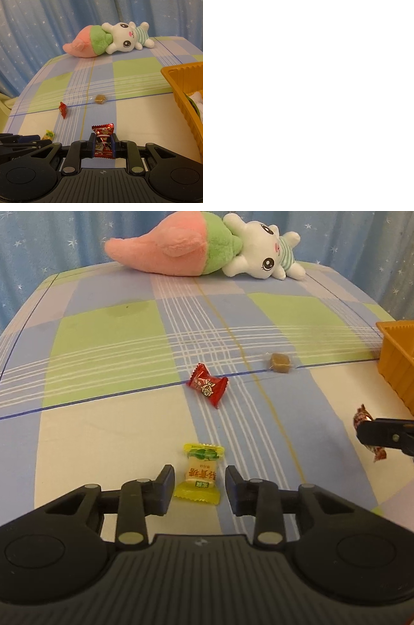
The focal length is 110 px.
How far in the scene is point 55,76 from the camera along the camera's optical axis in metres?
0.444

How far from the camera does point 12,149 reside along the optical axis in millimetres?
115

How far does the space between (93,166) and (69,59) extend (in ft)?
1.583

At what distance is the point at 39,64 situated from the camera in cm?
75.8

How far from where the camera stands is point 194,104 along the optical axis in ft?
0.536

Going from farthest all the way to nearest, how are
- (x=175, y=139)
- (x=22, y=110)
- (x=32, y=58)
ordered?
(x=32, y=58)
(x=22, y=110)
(x=175, y=139)

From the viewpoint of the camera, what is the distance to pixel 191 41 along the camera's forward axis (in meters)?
0.531

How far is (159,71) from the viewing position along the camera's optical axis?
290mm

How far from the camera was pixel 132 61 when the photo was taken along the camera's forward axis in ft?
1.169

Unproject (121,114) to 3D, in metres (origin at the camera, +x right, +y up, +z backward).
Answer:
(0.041, -0.026, -0.232)

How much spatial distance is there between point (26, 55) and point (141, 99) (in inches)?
33.32

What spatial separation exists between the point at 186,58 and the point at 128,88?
25.2 cm

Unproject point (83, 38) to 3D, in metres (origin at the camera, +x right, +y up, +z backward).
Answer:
(-0.065, 0.228, -0.376)

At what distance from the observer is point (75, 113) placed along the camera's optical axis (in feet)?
0.884

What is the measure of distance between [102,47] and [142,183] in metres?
0.420

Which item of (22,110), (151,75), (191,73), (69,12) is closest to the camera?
(191,73)

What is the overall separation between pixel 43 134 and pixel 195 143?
32.0cm

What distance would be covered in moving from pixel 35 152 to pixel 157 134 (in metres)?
0.184

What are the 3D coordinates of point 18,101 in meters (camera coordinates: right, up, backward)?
(-0.357, 0.007, -0.415)

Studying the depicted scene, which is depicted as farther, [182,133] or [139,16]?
[139,16]

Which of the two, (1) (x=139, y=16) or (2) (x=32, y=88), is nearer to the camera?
(2) (x=32, y=88)

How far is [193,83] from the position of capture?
19.9 centimetres

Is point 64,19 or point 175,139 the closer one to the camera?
point 175,139
